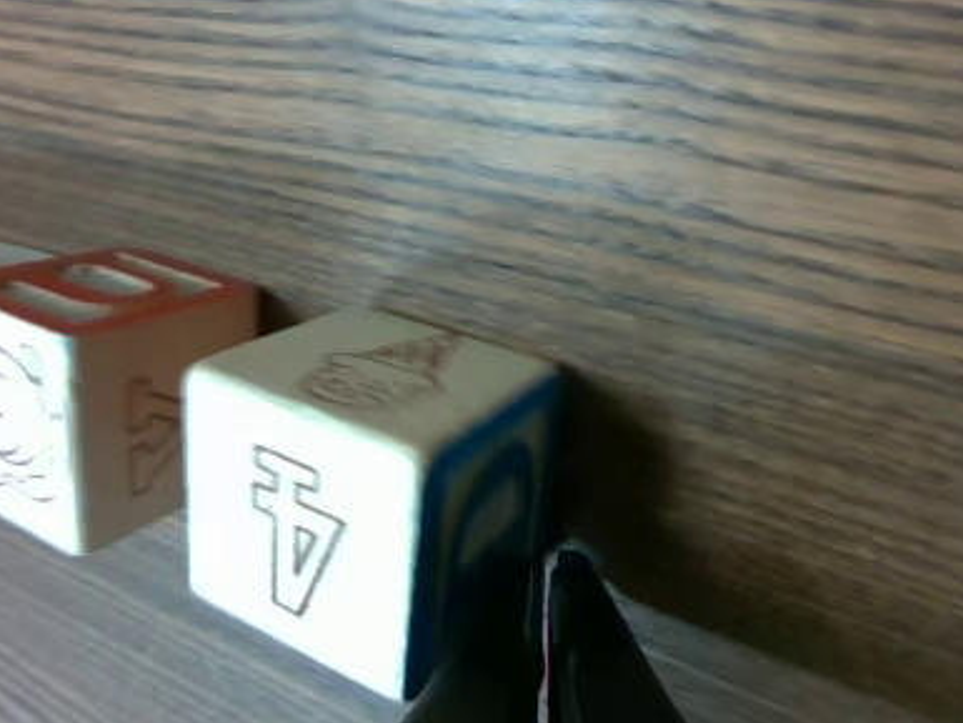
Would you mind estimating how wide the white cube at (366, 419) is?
About 1.6 inches.
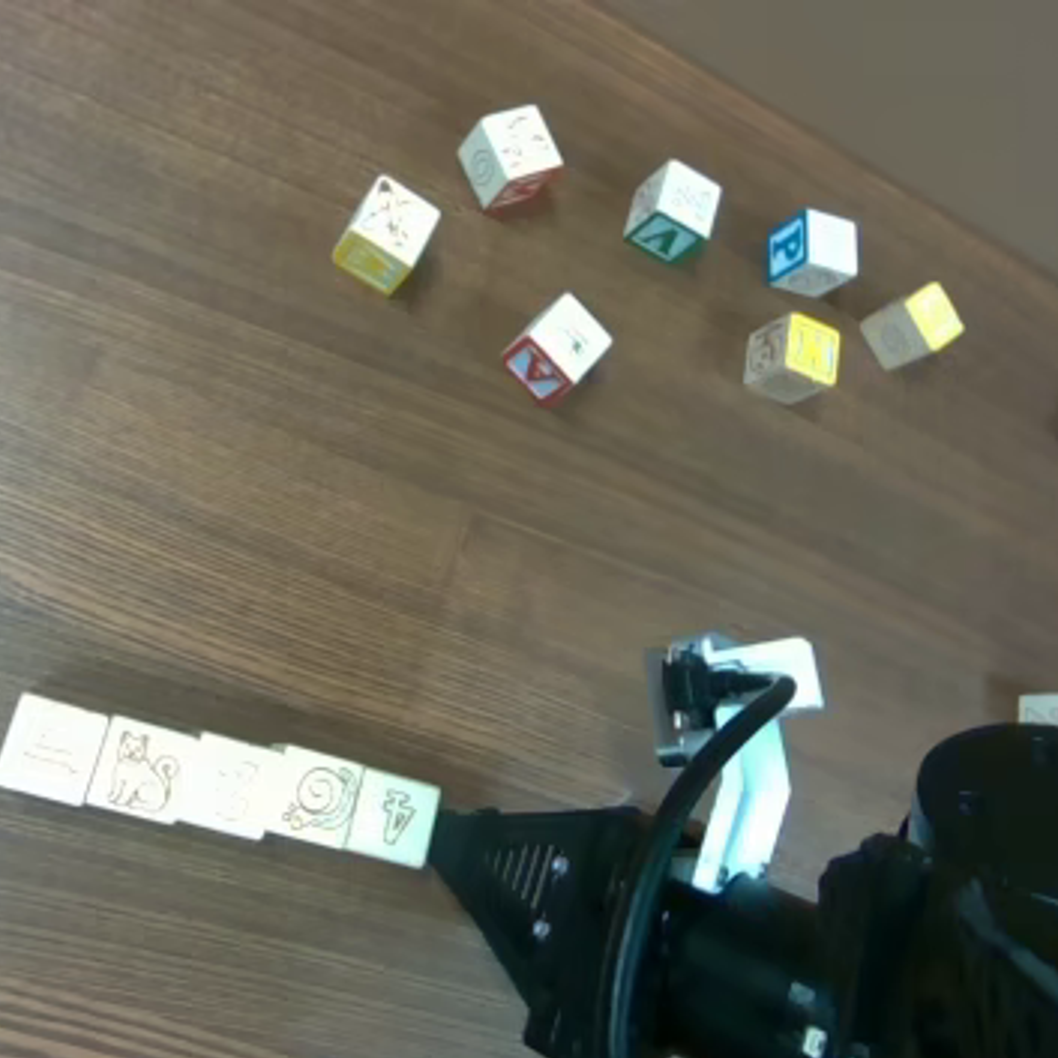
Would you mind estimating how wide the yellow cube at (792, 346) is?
About 1.7 inches.
